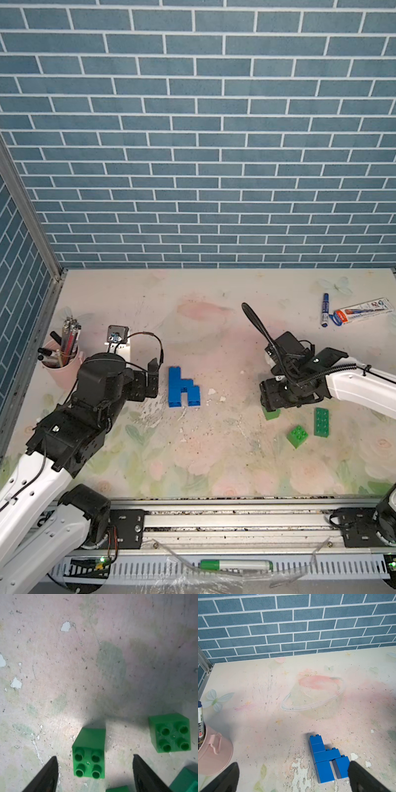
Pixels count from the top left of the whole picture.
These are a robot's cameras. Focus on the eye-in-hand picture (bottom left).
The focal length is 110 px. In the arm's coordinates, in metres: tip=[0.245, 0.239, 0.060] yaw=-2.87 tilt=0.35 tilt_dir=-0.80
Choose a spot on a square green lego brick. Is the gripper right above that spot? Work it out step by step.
Square green lego brick: at (89, 758)
Going straight down, the gripper lands at: (95, 750)
Error right in the image ≈ -0.006 m
Error up in the image ≈ -0.009 m
Image right, in the arm's axes = (cos(yaw), sin(yaw)) = (cos(-2.87), sin(-2.87)) = (-0.963, -0.268)
Image up, in the arm's axes = (-sin(yaw), cos(yaw)) = (0.268, -0.963)
Move = error right × image right + error up × image up = -0.006 × (-0.963, -0.268) + (-0.009) × (0.268, -0.963) = (0.003, 0.010) m
New position = tip + move = (0.245, 0.239) + (0.003, 0.010) = (0.248, 0.249) m
Distance to move = √(0.003² + 0.010²) = 0.010 m
Lined up (within 0.02 m)? 0.010 < 0.02, so yes
